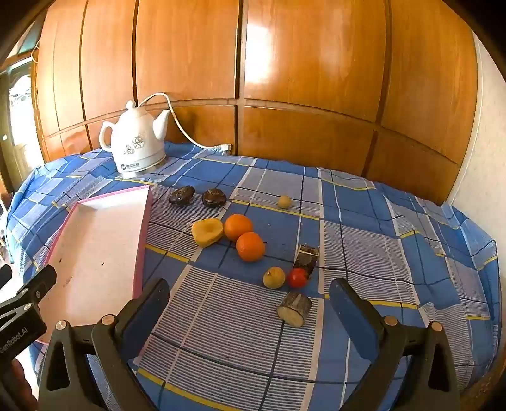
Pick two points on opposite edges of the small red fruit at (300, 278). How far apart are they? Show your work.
Actual span: about 2.4 cm
Edges: (287, 278), (308, 278)
Span in the image = 308 - 287 = 21 px
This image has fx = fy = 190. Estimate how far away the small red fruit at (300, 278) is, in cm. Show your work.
Distance from the camera = focal length * actual span / span in the image = 190 * 2.4 / 21 = 21.7 cm
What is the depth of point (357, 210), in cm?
35.5
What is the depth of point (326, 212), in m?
0.343
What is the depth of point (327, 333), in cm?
17.4
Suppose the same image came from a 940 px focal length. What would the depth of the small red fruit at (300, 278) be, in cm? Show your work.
Distance from the camera = focal length * actual span / span in the image = 940 * 2.4 / 21 = 107.4 cm
